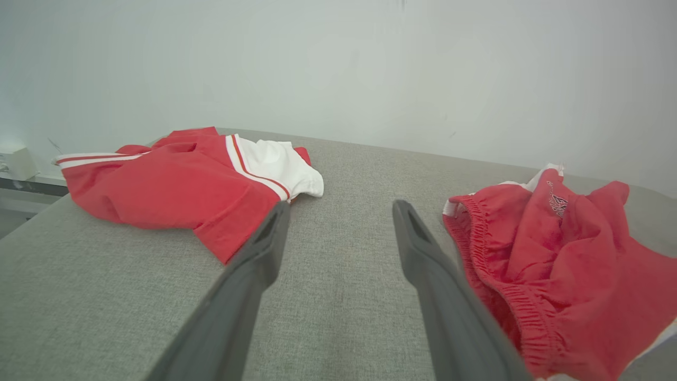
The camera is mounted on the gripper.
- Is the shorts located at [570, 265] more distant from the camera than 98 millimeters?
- yes
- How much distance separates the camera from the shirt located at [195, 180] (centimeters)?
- 21.8 centimeters
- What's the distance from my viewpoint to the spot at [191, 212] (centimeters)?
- 20.4 centimeters
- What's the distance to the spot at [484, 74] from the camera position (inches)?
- 21.3 inches
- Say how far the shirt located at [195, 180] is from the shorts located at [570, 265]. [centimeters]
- 31.6 centimeters
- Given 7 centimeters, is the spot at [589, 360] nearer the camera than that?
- no
